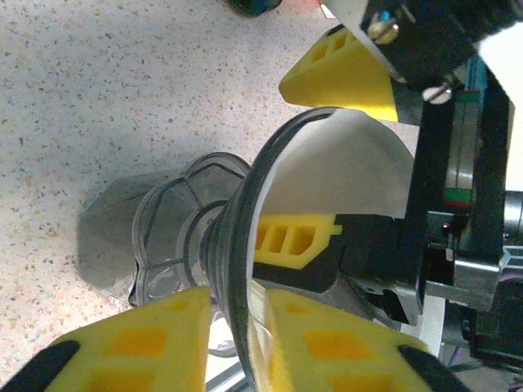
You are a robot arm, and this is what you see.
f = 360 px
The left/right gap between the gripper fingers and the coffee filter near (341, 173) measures 4.1 centimetres right.
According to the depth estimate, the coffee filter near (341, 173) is 14.2 centimetres from the camera.
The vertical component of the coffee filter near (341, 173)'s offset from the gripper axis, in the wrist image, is 1.0 centimetres up.
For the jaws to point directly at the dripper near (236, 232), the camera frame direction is up.
